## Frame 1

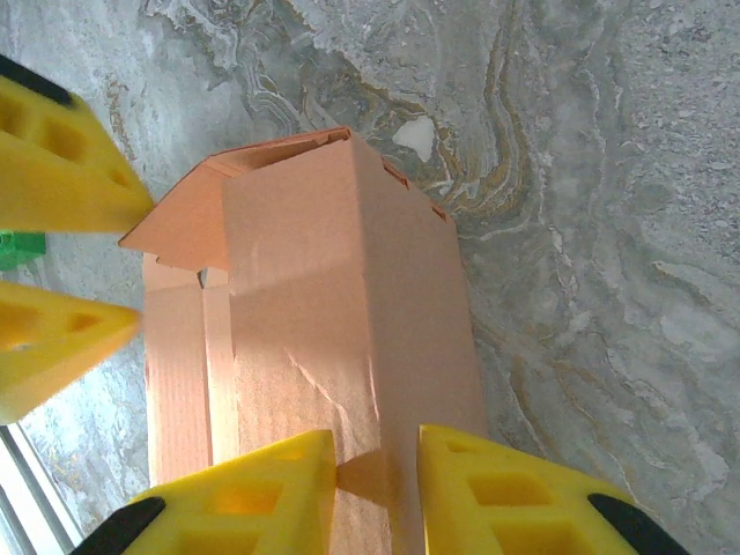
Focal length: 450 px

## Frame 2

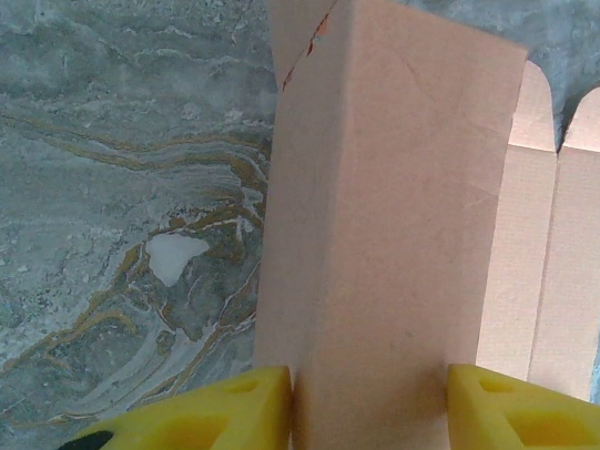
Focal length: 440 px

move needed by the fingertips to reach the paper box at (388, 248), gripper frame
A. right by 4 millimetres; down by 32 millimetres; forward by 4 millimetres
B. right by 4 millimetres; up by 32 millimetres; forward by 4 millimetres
B.

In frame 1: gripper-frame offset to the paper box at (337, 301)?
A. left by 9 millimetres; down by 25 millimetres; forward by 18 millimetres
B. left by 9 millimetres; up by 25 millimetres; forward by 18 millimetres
B.

